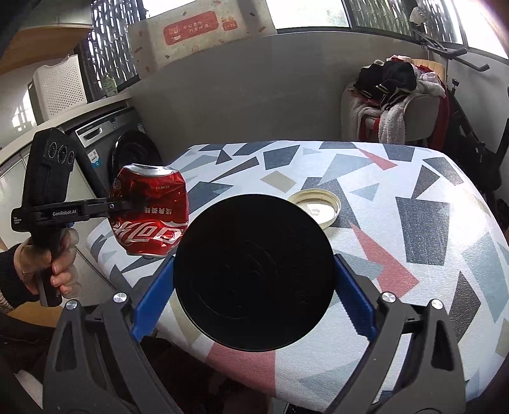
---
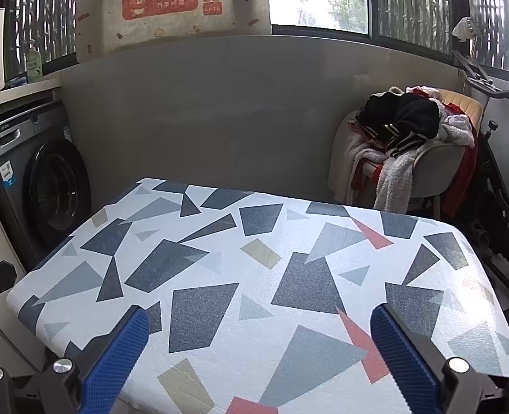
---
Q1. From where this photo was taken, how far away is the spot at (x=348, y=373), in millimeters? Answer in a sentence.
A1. The photo places the spot at (x=348, y=373) at a depth of 291 mm.

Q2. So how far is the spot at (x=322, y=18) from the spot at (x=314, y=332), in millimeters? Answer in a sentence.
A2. Measured in 3D, the distance from the spot at (x=322, y=18) to the spot at (x=314, y=332) is 1536 mm.

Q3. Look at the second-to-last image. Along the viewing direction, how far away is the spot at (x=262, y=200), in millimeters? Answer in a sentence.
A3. The camera is separated from the spot at (x=262, y=200) by 113 mm.

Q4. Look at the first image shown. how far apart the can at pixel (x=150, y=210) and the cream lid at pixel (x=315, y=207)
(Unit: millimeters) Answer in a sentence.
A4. Measured in 3D, the distance from the can at pixel (x=150, y=210) to the cream lid at pixel (x=315, y=207) is 243 mm.

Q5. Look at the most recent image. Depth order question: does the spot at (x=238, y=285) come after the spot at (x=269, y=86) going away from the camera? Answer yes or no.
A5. no

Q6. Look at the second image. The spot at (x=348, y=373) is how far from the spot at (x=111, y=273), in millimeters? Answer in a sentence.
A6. The distance of the spot at (x=111, y=273) from the spot at (x=348, y=373) is about 448 mm.

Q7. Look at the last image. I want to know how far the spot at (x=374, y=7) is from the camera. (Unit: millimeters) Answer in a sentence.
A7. The depth of the spot at (x=374, y=7) is 1196 mm.

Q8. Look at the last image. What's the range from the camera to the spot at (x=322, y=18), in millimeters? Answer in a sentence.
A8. The spot at (x=322, y=18) appears at a camera distance of 1244 mm.

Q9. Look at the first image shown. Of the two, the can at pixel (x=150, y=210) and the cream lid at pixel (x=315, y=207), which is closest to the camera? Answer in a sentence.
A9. Of the can at pixel (x=150, y=210) and the cream lid at pixel (x=315, y=207), the one in front from the camera's view is the can.

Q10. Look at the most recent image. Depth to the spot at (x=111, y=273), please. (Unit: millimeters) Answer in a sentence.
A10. The camera sees the spot at (x=111, y=273) at a depth of 477 mm.

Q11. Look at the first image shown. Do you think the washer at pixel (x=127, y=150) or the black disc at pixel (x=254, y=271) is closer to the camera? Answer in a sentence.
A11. Comparing the washer at pixel (x=127, y=150) with the black disc at pixel (x=254, y=271), the nearer to the camera is the black disc.

